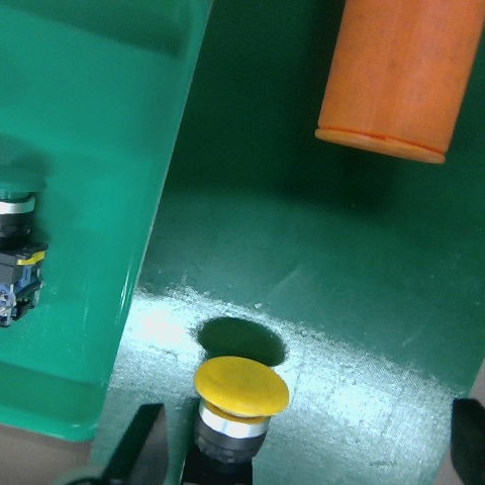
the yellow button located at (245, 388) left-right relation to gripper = left
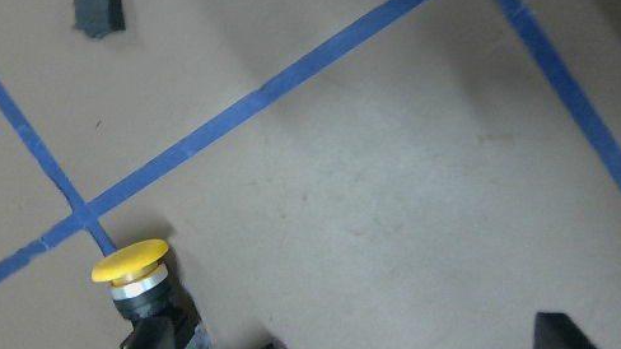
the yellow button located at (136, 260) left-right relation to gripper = left
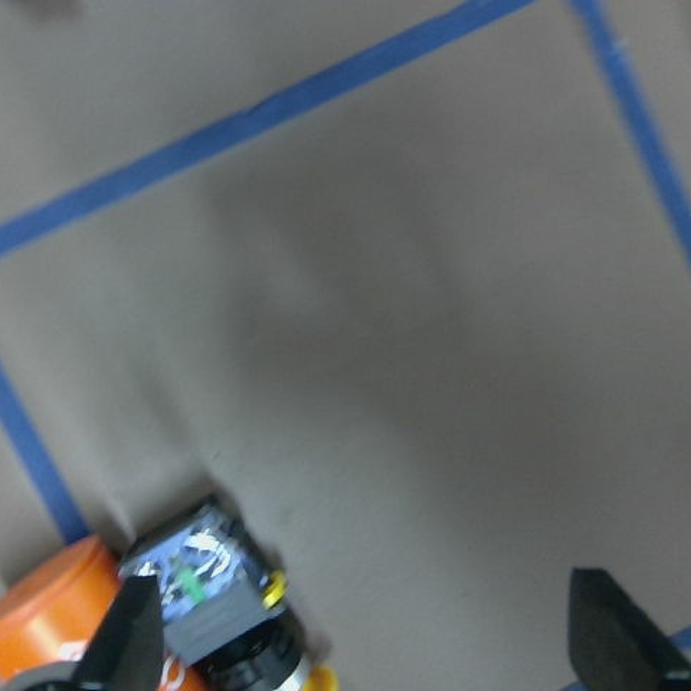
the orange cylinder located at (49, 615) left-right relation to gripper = left
